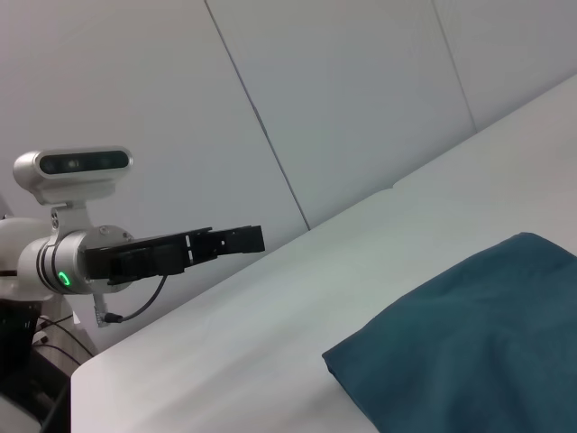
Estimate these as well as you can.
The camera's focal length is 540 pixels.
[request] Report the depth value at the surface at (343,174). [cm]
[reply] 98.0 cm
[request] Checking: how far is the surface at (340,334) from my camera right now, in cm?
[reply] 57.7 cm
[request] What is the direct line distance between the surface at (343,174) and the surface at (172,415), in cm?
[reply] 54.2 cm
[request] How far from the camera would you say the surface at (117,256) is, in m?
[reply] 0.435 m
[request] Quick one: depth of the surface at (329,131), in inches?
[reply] 37.7 in
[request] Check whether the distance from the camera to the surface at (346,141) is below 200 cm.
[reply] yes
